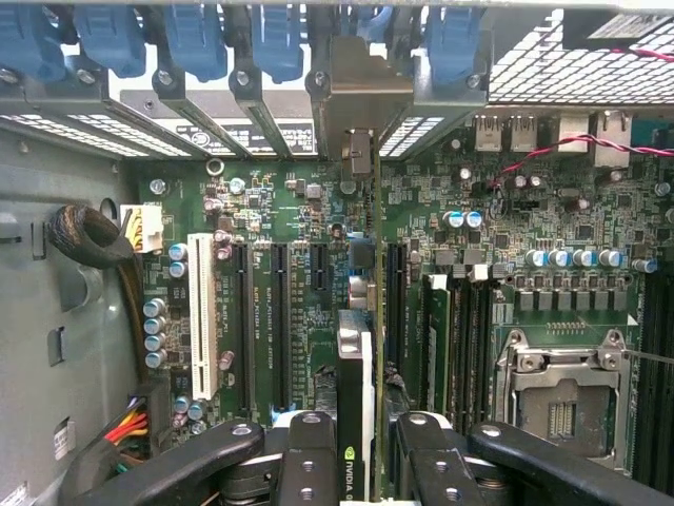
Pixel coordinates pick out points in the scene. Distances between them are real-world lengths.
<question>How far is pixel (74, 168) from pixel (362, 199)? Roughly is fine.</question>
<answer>around 13 cm</answer>
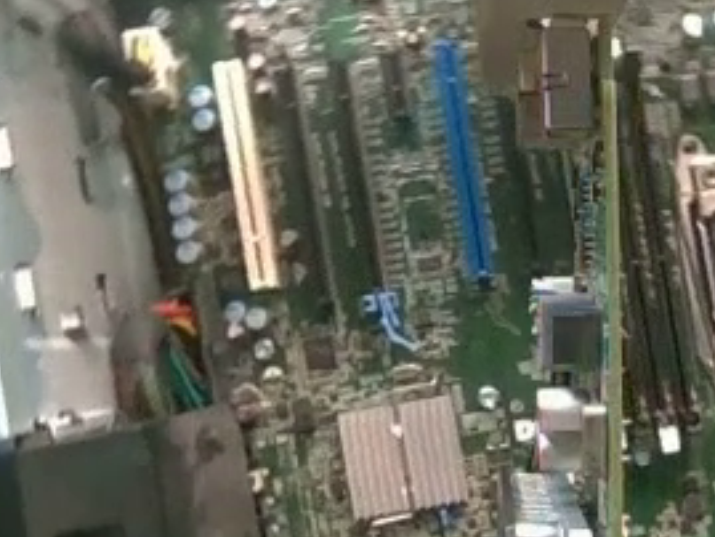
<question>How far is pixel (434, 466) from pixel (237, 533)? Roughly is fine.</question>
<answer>around 8 cm</answer>
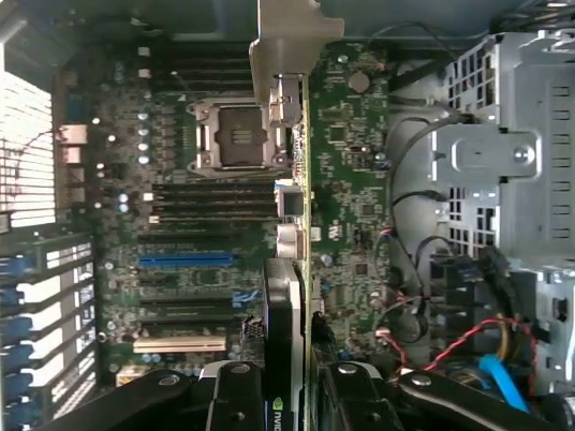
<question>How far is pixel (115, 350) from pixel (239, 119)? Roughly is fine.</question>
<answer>around 25 cm</answer>
